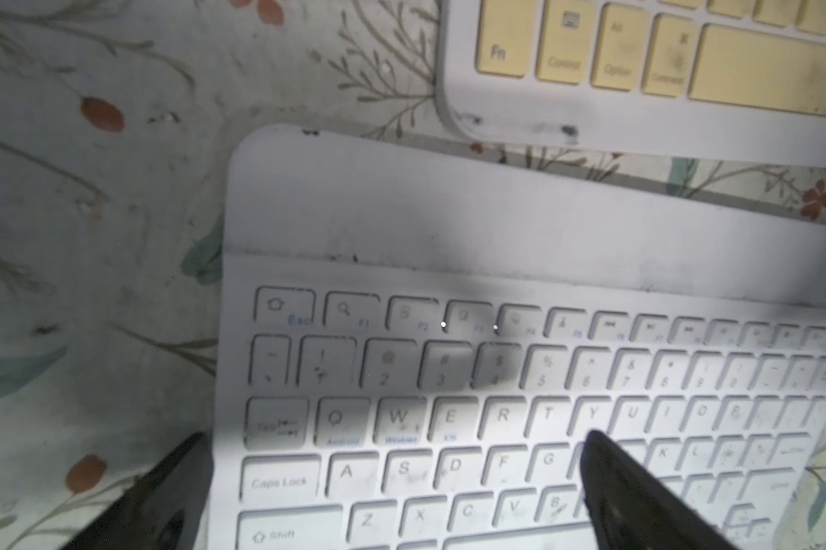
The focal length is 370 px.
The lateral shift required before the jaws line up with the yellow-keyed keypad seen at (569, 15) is 1.7 inches right.
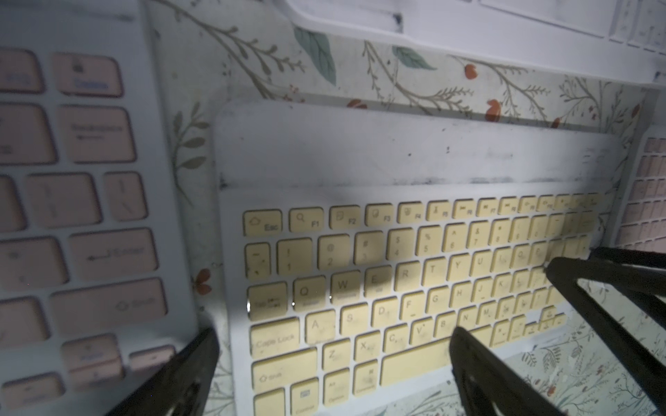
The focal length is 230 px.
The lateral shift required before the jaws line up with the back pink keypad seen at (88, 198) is 3.0 inches left.
